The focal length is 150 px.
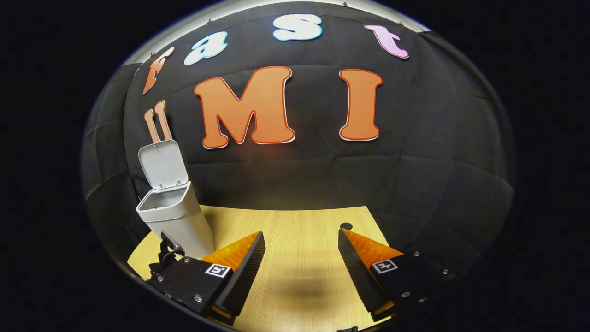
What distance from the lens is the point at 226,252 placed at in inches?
3.92
